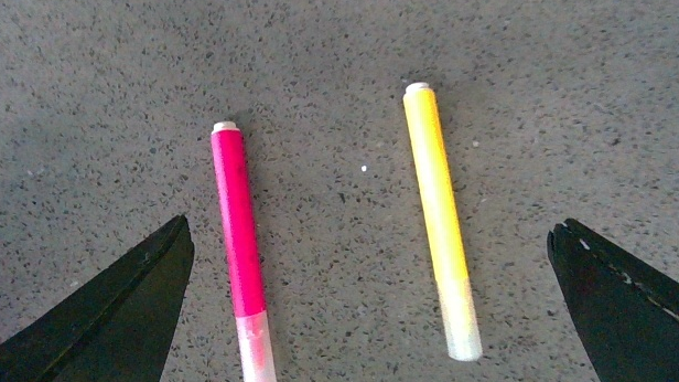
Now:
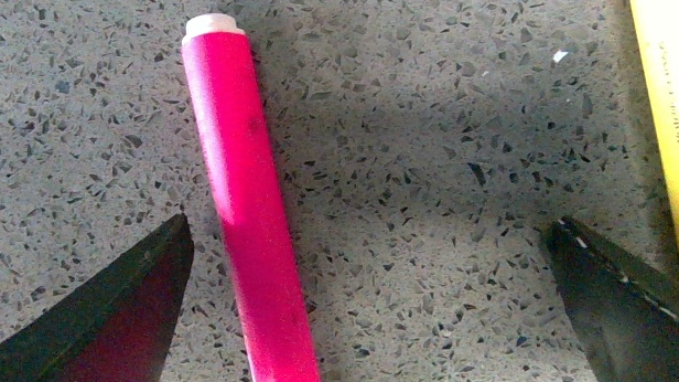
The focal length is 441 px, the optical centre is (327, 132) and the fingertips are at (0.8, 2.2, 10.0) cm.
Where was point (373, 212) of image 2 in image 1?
[293, 214]
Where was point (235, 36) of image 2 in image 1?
[234, 132]
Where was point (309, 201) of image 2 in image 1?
[264, 208]
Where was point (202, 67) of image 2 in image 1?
[219, 144]
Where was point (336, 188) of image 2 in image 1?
[277, 202]
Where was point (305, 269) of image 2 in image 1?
[260, 241]
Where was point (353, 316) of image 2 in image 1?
[281, 264]
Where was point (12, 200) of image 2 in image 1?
[122, 204]
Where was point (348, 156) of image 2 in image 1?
[283, 187]
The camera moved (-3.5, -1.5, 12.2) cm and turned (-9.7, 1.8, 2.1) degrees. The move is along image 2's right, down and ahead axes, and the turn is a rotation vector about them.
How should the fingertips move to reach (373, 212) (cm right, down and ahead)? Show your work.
Same point in image 1: (293, 214)
Lens distortion: small
Without the rotation = (293, 214) rotated by (9.7, -1.8, -2.1) degrees = (281, 140)
Shift in x = 281 - 373 = -92 px
Pixels from centre = 281 - 327 = -46 px
Depth = (focal length · move right - pixels from centre · move ahead) / shift = (441 · (-3.5) - (-46) · 12.2) / (-92) = (-1543.5 - (-561.2)) / (-92) = -982.3 / (-92) = 10.7 cm
Right of the camera = (x - centre x) · depth / focal length = (373 - 327) · 10.7 / 441 = 1.1 cm
Down from the camera = (y - centre y) · depth / focal length = (212 - 132) · 10.7 / 441 = 1.9 cm
Offset = (right, down, depth) - fingertips = (1.1, 1.9, 10.7) - (0.8, 2.2, 10.0) = (0.3, -0.3, 0.7) cm
Between the fingers? maybe
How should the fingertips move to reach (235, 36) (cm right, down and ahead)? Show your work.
Same point in image 1: (234, 132)
Lens distortion: small
Without the rotation = (234, 132) rotated by (9.7, -1.8, -2.1) degrees = (217, 60)
Shift in y = 60 - 36 = 24 px
Pixels from centre = 60 - 132 = -72 px
Depth = (focal length · move down - pixels from centre · move ahead) / shift = (441 · (-1.5) - (-72) · 12.2) / 24 = (-661.5 - (-878.4)) / 24 = 216.9 / 24 = 9.0 cm
Right of the camera = (x - centre x) · depth / focal length = (235 - 327) · 9.0 / 441 = -1.9 cm
Down from the camera = (y - centre y) · depth / focal length = (36 - 132) · 9.0 / 441 = -2.0 cm
Offset = (right, down, depth) - fingertips = (-1.9, -2.0, 9.0) - (0.8, 2.2, 10.0) = (-2.7, -4.2, -1.0) cm
Between the fingers? no
